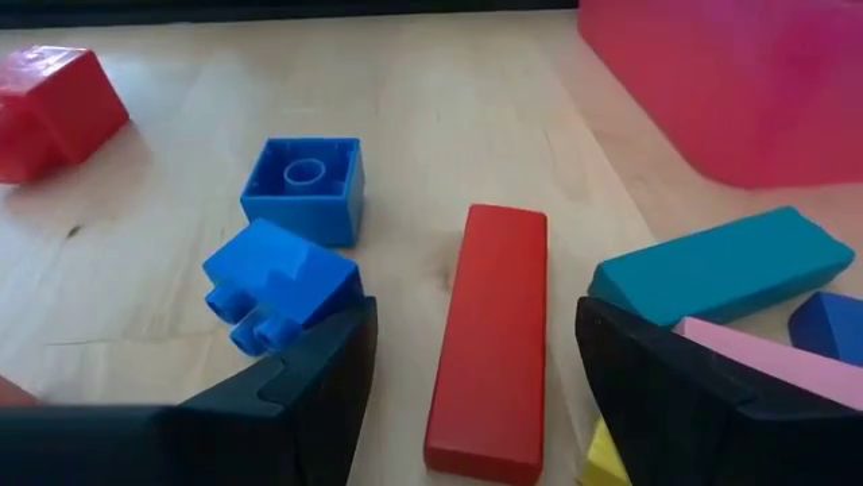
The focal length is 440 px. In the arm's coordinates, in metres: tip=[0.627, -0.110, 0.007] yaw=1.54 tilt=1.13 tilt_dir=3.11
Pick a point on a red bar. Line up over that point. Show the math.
Red bar: pixel (491, 335)
Spot straight below the gripper: (475, 323)
Gap right in the picture ~ 0.003 m
Gap up in the picture ~ -0.004 m
Picture right, in the arm's axes = (cos(yaw), sin(yaw)) = (cos(1.54), sin(1.54)) = (0.031, 1.000)
Picture up, in the arm's axes = (-sin(yaw), cos(yaw)) = (-1.000, 0.031)
Move = gap right * picture right + gap up * picture up = 0.003 * (0.031, 1.000) + (-0.004) * (-1.000, 0.031) = (0.004, 0.003) m
Goal = tip + move = (0.627, -0.110) + (0.004, 0.003) = (0.631, -0.107) m
Length of the move = sqrt(0.004**2 + 0.003**2) = 0.005 m
Lined up before the move (within 0.02 m)? 0.005 < 0.02, so yes
